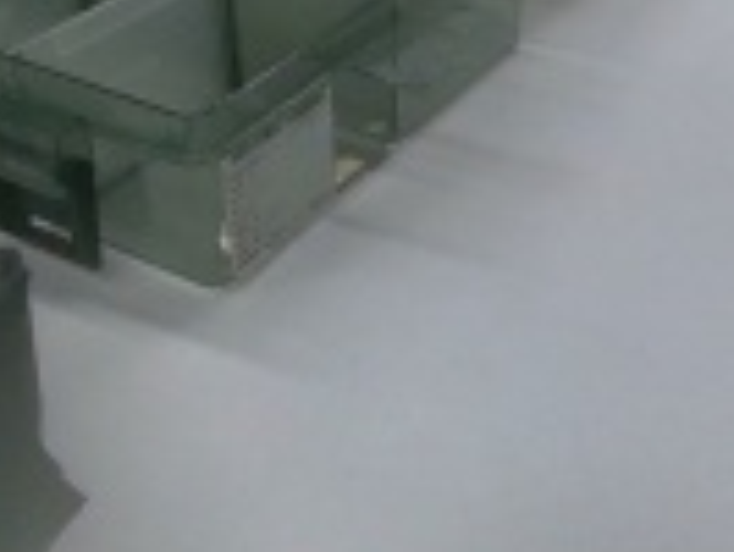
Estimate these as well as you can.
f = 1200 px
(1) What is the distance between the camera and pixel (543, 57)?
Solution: 313 millimeters
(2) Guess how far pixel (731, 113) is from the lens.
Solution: 287 millimeters
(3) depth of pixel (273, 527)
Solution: 196 millimeters
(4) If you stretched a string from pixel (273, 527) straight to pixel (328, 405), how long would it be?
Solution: 28 millimeters
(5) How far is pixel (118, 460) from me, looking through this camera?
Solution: 209 millimeters
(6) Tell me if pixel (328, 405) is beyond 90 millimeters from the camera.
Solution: Yes
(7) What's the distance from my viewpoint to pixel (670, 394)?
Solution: 212 millimeters
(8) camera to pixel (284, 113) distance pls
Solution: 233 millimeters
